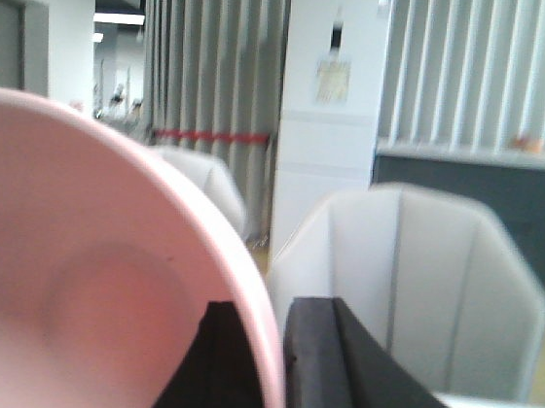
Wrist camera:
**Question:** What depth would a depth sensor at the camera report for the spot at pixel 348,94?
**Answer:** 281.4 cm.

**Question:** What depth would a depth sensor at the camera report for the spot at pixel 457,241?
**Answer:** 92.1 cm.

**Question:** What depth would a depth sensor at the camera report for the spot at pixel 439,280?
**Answer:** 92.2 cm.

**Question:** What depth would a depth sensor at the camera report for the spot at pixel 237,276?
**Answer:** 9.1 cm.

**Question:** What depth would a depth sensor at the camera report for the spot at pixel 408,211?
**Answer:** 98.2 cm.

**Question:** What depth would a depth sensor at the camera report for the spot at pixel 514,279?
**Answer:** 82.5 cm.

